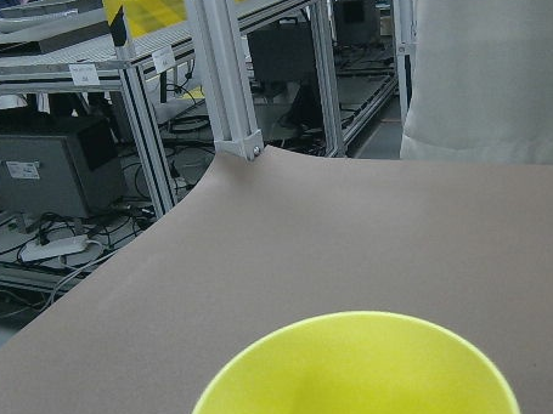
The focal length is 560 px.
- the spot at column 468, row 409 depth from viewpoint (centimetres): 15.0
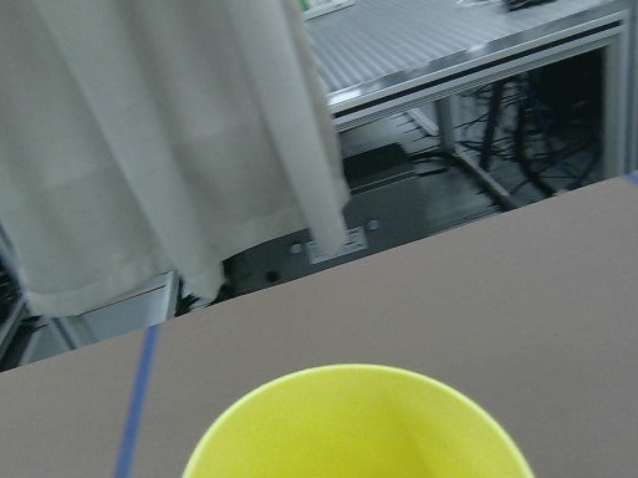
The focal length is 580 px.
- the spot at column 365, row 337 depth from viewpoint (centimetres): 38.7
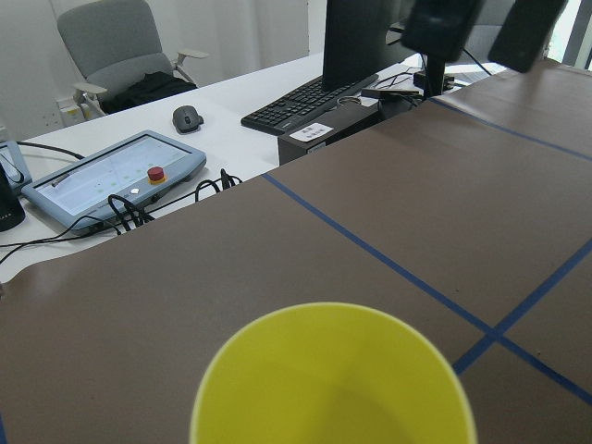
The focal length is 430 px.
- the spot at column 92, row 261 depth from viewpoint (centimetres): 52.5
